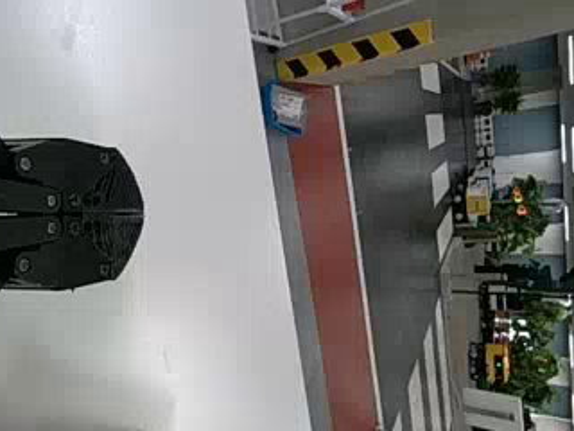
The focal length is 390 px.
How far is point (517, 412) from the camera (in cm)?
609.6
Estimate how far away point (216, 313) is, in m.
0.387
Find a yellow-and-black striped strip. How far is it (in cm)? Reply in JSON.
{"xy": [384, 43], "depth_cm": 182.7}
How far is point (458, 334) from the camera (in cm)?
701.0
